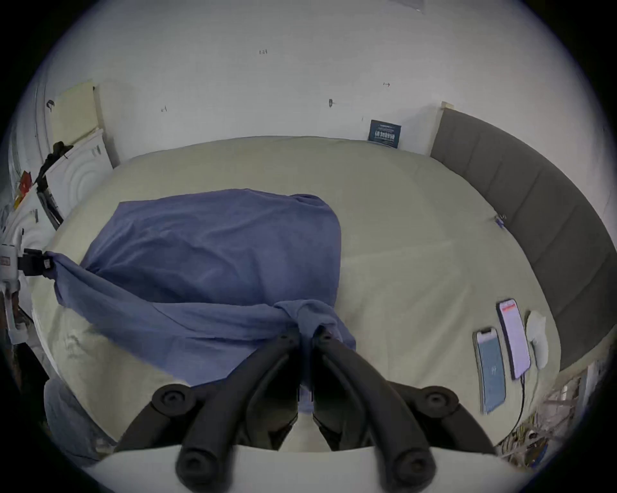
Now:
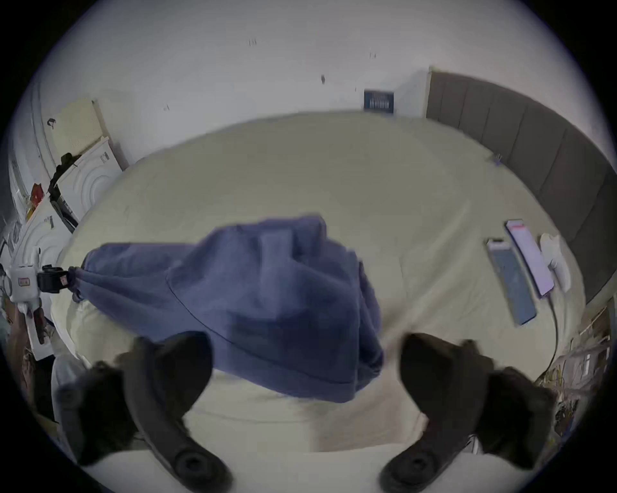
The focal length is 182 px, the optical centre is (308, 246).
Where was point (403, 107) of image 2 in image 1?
[408, 142]
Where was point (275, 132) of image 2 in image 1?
[273, 162]
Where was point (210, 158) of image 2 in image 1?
[199, 189]
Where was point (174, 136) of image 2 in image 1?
[169, 141]
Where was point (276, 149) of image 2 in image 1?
[272, 193]
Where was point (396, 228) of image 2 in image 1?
[389, 334]
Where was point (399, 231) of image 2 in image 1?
[392, 338]
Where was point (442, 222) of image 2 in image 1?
[436, 321]
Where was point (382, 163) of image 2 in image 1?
[386, 234]
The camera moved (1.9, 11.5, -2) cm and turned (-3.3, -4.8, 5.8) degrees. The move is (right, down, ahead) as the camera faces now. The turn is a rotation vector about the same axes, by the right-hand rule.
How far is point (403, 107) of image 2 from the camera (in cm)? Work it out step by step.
In image 1: (408, 142)
Lens distortion: too large to triangulate
Depth ≈ 75.6 cm
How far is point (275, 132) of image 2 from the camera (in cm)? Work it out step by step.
In image 1: (273, 162)
Lens distortion: too large to triangulate
Depth ≈ 56.7 cm
